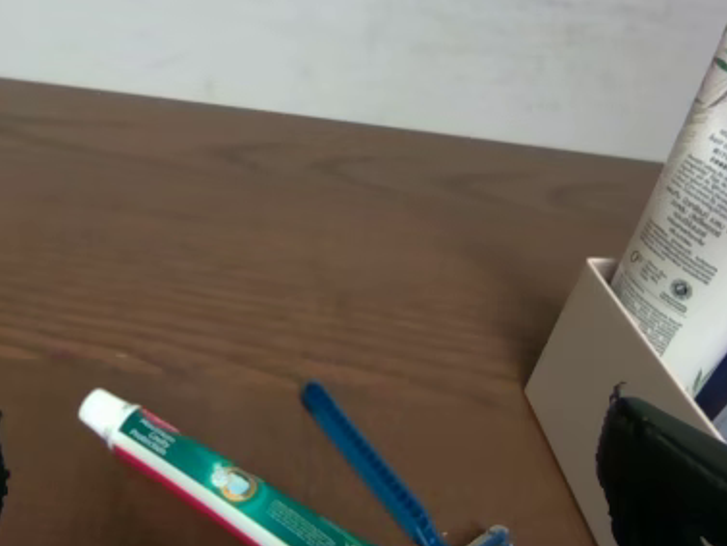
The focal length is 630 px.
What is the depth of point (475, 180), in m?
0.551
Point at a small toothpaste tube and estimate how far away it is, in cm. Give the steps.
Location: (278, 527)
Edge pixels: (214, 518), (242, 470)
Apparent size = sqrt((242 - 214)^2 + (518 - 470)^2) = 56 px
Real size ≈ 2.1 cm
Distance = focal length * real size / apparent size = 630 * 2.1 / 56 = 23.6 cm
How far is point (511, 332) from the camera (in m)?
0.383
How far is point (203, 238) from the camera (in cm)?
42.7
